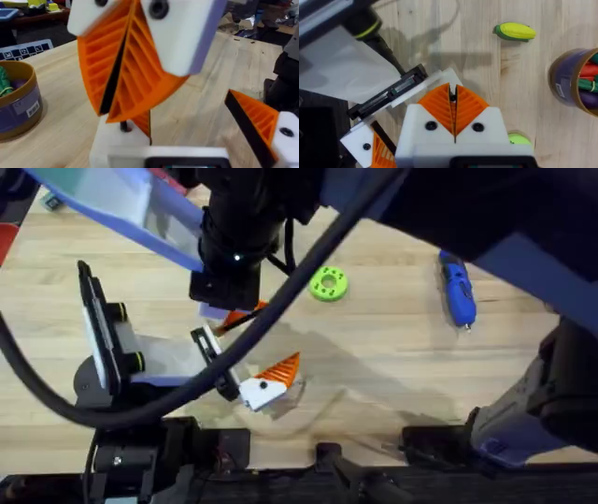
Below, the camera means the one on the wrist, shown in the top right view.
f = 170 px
Q1. Can you tell me whether the bucket seen at (575, 81) or the bench seen at (486, 79) is closer to the camera?
A1. bucket

Q2. Distance between the vegetable seen at (515, 32) and the bucket seen at (575, 81) please
Report lengths in centimeters. Number only.
A2. 14.8

Q3. Say the depth of the vegetable seen at (515, 32). Report lengths in centimeters. Number only.
A3. 36.2

Q4. Is pixel (397, 31) nearer the camera than pixel (485, 157) is? True or false?
A4. False

Q5. Pixel (569, 65) is how far from the camera (centimeters)? Number only.
A5. 34.1

